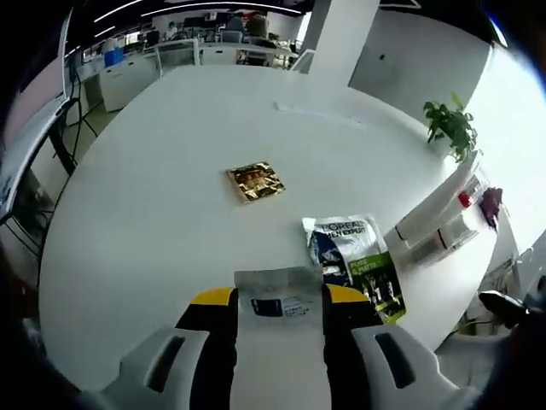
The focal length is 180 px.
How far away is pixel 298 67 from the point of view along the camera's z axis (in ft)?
4.530

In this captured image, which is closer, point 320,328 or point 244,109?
point 320,328

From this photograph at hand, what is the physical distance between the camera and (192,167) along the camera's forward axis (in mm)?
236

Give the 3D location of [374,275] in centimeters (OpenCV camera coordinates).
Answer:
(11.9, 8.7, 18.6)

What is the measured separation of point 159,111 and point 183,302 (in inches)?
16.42

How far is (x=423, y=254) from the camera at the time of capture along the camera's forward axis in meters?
0.163

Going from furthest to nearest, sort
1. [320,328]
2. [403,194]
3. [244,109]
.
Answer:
[244,109] > [403,194] > [320,328]

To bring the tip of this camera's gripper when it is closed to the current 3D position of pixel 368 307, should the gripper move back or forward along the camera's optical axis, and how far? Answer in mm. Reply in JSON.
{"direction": "back", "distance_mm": 54}

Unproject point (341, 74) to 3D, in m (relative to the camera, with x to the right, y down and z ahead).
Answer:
(1.007, -2.009, 2.128)

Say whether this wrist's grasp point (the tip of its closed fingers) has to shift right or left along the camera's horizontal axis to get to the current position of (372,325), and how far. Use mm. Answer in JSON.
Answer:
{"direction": "right", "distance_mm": 44}

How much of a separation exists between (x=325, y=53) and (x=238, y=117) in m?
2.590

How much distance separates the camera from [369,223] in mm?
236

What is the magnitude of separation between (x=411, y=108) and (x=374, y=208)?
275.3 centimetres

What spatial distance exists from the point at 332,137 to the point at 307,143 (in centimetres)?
8.0

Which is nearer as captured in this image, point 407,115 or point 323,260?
point 323,260

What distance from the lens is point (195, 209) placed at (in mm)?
198

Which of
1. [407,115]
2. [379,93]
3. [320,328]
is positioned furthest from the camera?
[379,93]

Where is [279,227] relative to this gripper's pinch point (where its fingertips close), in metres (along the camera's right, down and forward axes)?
(0.006, -0.024, 0.082)

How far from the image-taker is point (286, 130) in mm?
343

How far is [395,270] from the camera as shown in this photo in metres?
0.194

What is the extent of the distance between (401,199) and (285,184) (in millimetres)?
240

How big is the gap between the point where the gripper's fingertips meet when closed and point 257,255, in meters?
0.060

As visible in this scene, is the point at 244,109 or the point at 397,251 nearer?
the point at 397,251

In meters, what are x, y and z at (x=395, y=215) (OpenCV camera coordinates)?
(0.205, 0.019, 0.262)

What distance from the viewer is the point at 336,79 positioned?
2.204 m

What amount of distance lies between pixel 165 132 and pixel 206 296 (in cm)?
31.9

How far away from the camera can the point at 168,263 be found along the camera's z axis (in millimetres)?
153
